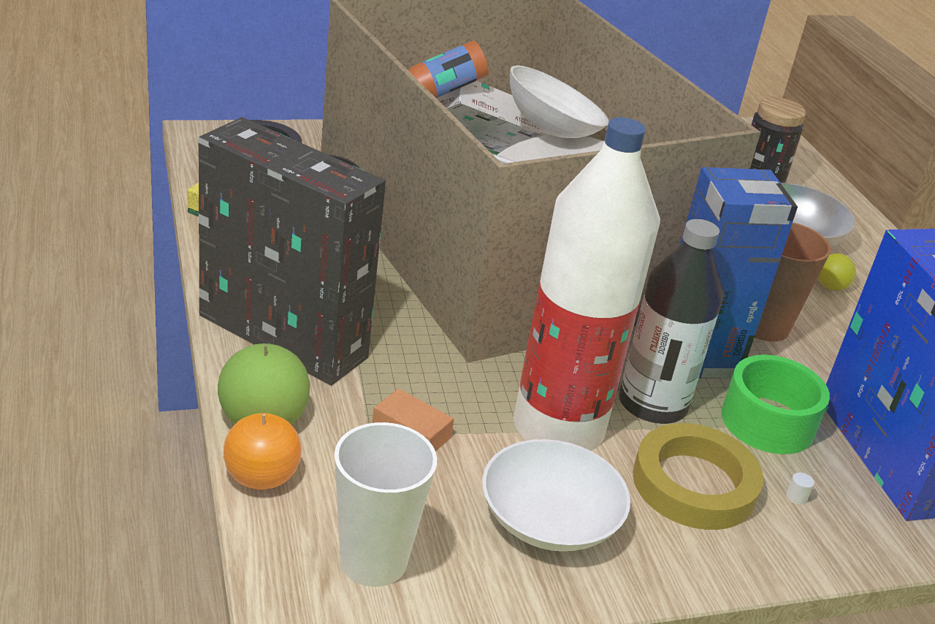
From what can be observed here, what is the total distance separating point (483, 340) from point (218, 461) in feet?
0.96

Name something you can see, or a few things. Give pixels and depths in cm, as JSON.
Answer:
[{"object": "bottle", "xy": [674, 329], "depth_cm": 106.3}]

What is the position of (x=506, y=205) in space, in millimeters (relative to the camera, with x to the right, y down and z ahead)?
(36, -97, 1070)

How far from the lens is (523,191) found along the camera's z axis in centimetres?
106.9

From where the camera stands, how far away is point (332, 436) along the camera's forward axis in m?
1.05

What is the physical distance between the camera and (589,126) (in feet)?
4.13

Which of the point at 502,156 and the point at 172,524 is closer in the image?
the point at 502,156

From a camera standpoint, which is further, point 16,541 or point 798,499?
point 16,541

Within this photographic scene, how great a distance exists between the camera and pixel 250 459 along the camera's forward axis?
95.1 centimetres

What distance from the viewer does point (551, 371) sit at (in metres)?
1.03

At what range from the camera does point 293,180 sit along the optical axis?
101.7 cm

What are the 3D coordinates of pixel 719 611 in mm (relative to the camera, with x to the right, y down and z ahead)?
(203, 240, 943)

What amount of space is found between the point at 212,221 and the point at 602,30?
0.54 m

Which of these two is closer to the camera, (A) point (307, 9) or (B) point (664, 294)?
(B) point (664, 294)

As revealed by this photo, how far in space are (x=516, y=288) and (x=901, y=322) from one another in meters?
0.35

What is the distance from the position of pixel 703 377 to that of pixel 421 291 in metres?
0.30

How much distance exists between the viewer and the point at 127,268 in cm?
226.7

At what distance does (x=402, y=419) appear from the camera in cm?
104.6
